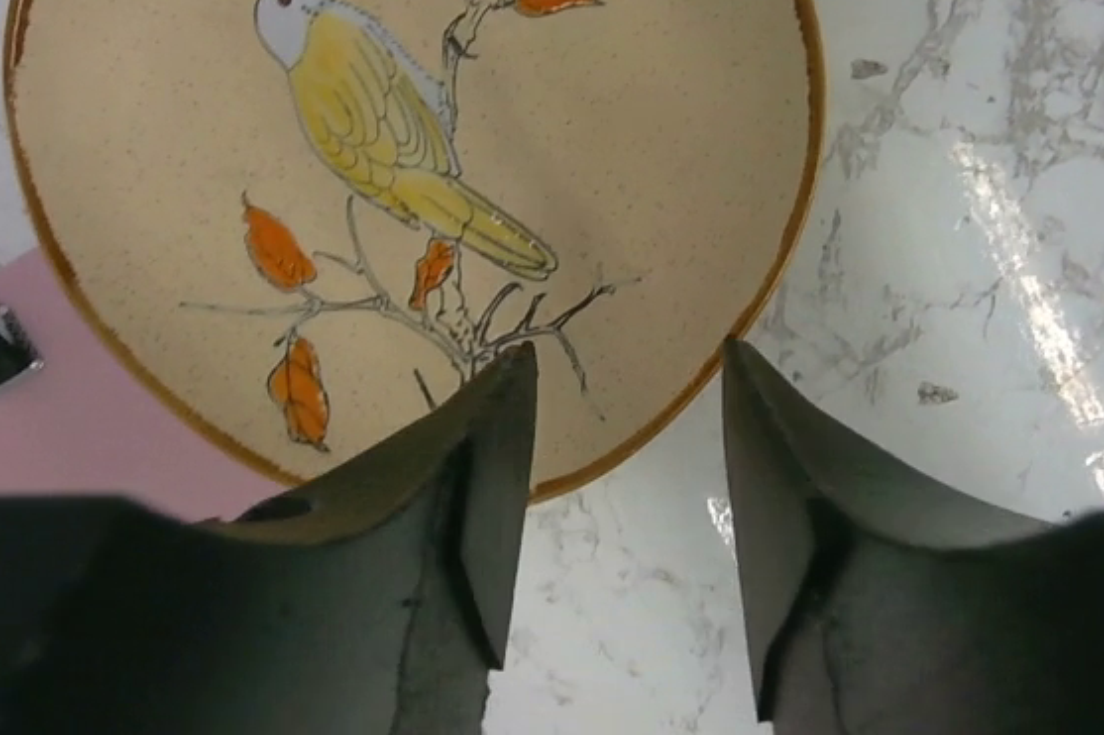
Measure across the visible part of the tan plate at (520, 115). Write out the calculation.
Physical span ≈ 20.1 cm
Edge pixels: (14, 140), (819, 140)
Apparent span = 819 − 14 = 805 px
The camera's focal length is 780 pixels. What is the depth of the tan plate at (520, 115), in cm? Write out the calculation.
Distance from the camera = focal length × physical span ÷ apparent span = 780 × 20.1 ÷ 805 = 19.5 cm
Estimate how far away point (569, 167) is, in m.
0.202
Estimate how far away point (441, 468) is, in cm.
8.6
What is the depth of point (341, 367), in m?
0.212
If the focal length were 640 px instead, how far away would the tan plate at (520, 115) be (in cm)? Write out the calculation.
Distance from the camera = focal length × physical span ÷ apparent span = 640 × 20.1 ÷ 805 = 16.0 cm
